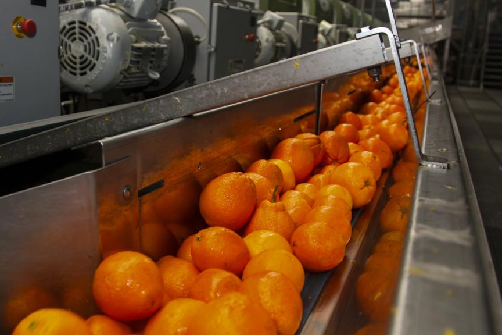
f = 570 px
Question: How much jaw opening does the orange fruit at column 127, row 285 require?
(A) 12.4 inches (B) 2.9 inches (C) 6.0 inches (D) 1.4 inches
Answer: (B)

